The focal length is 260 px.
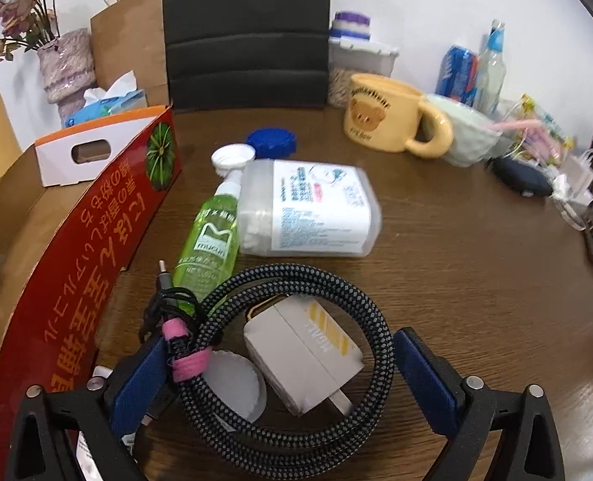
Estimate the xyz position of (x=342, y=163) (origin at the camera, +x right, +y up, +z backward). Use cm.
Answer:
(4.8, 7.9, -25.4)

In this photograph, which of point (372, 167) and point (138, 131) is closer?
point (138, 131)

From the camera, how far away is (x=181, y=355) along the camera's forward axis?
87 mm

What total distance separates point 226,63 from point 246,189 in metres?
0.30

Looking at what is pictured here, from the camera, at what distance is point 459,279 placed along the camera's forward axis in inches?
6.34

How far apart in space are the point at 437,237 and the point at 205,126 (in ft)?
1.02

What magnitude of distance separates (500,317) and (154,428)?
228 millimetres

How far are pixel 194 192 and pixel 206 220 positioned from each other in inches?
3.23

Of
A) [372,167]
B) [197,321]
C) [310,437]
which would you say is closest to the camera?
[310,437]

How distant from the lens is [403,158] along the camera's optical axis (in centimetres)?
27.4

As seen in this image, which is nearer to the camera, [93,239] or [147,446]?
[147,446]

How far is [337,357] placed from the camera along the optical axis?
0.09 meters

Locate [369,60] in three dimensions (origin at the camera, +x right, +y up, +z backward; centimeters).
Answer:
(11.3, 27.3, -31.2)

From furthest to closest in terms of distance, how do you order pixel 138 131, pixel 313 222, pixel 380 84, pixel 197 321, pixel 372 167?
pixel 380 84 → pixel 372 167 → pixel 138 131 → pixel 313 222 → pixel 197 321

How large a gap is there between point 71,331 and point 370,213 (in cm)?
17.7

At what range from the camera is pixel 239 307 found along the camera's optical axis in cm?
10.2

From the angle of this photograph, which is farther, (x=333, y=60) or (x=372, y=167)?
(x=333, y=60)

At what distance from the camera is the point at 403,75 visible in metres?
0.41

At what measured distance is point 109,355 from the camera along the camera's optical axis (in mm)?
110

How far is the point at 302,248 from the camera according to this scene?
152mm

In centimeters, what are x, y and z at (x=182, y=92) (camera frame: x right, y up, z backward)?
(-18.0, 24.3, -34.2)

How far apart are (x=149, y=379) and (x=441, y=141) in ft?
1.03

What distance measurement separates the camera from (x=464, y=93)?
36.0 cm
